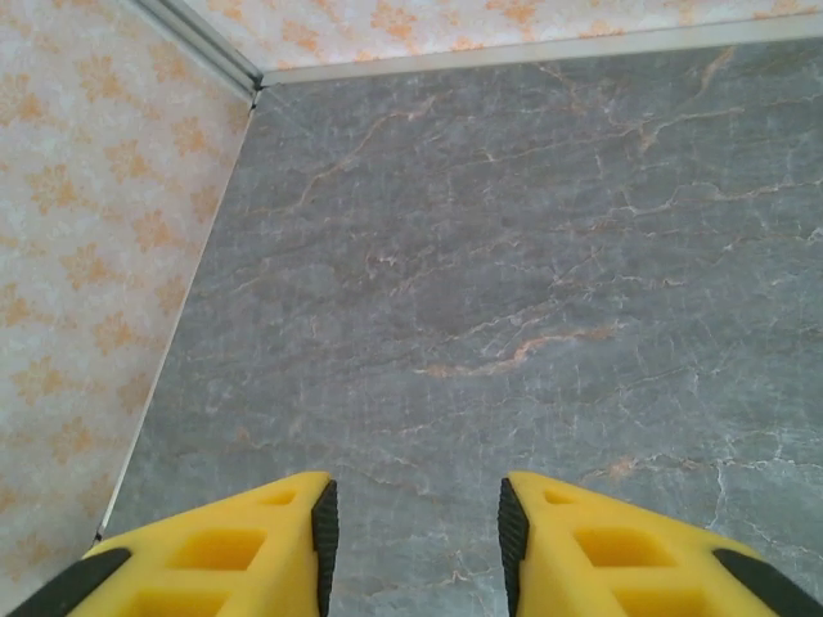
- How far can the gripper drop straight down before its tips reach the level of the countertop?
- I'd estimate 309mm.
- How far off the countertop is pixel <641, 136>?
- It's 0mm up.
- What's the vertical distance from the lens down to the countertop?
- The camera is at 397mm.
